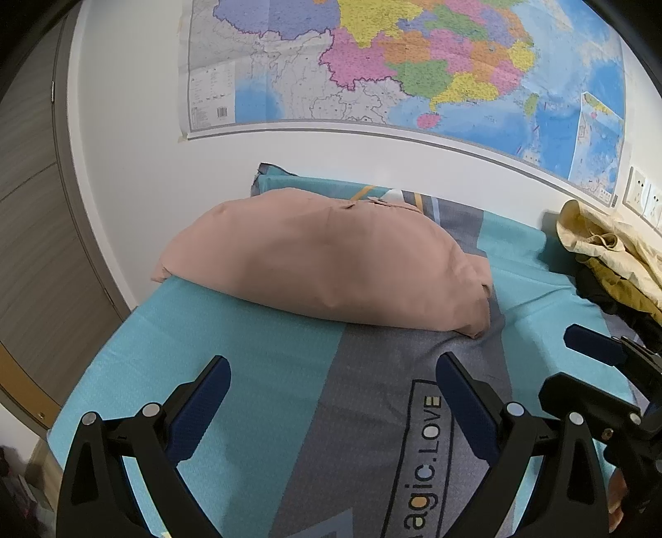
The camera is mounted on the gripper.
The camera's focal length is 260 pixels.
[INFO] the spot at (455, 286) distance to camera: 10 inches.
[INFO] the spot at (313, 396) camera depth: 7 inches.
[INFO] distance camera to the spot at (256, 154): 18 inches.
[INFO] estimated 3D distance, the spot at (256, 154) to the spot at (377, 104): 10 inches.
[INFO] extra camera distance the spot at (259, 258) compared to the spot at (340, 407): 3 inches.
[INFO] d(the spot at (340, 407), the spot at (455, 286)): 7 inches.
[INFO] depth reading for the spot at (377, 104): 13 inches.
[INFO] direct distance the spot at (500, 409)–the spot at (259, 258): 10 inches.
